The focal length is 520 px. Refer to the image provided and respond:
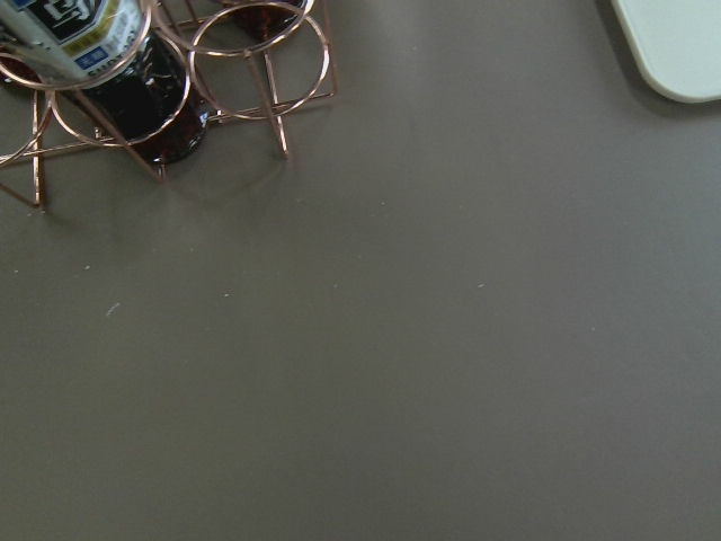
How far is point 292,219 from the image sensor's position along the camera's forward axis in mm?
359

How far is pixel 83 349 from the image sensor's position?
0.338 meters

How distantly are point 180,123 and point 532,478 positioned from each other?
30.8 centimetres

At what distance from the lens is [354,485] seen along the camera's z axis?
31.3 centimetres

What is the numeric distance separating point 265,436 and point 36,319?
17.2 centimetres

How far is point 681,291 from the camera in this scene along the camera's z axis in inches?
13.32

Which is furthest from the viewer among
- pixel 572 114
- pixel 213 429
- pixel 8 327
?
pixel 572 114

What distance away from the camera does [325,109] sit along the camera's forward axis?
38.1cm

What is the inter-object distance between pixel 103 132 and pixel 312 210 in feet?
0.535

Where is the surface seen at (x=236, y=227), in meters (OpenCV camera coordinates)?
(-0.085, -0.032, 0.359)

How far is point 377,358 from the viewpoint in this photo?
33.2 cm

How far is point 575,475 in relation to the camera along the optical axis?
31.1 cm

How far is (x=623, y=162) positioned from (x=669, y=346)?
0.128 meters

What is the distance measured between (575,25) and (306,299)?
0.946ft

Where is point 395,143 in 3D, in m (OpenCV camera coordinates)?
(0.025, -0.092, 0.372)

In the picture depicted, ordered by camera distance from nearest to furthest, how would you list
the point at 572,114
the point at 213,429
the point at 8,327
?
the point at 213,429 < the point at 8,327 < the point at 572,114

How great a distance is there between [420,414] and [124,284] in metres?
0.212

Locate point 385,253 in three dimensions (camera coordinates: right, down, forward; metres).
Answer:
(0.017, -0.014, 0.351)

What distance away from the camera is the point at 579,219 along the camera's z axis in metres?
0.353

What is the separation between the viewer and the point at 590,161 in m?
0.364

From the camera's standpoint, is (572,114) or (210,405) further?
(572,114)

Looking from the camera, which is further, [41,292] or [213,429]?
[41,292]
